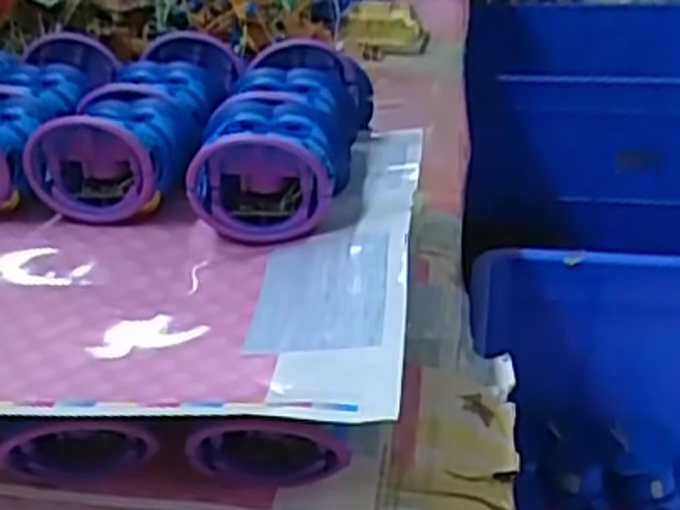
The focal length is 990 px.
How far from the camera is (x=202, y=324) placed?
51.5 centimetres

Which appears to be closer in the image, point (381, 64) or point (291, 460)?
point (291, 460)

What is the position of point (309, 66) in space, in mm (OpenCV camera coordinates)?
(-22, -134, 710)

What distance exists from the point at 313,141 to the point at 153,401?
21.0cm

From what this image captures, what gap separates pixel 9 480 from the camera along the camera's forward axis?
508 mm

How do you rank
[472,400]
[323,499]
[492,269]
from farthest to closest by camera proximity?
[492,269], [472,400], [323,499]

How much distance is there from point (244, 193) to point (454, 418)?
0.587 feet

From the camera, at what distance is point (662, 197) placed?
5.332 feet

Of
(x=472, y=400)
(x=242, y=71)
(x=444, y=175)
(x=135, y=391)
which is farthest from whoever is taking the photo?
(x=444, y=175)

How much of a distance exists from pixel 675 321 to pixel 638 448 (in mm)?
135

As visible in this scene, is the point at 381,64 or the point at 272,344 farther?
the point at 381,64

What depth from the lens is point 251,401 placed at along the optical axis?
435 millimetres

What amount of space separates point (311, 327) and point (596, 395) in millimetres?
597

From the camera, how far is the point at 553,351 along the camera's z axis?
3.284 feet

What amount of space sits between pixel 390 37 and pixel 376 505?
2.999 feet

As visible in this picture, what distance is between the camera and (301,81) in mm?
683

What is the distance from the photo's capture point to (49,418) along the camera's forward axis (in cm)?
43.8

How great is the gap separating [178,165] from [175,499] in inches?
8.01

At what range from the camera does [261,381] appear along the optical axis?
44.9 cm

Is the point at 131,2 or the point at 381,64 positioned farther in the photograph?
the point at 381,64

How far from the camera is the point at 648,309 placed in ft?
3.348

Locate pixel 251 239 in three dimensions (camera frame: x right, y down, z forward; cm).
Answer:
(-5.3, -0.9, 58.8)

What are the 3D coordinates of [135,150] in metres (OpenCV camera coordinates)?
(-0.119, -0.061, 0.570)
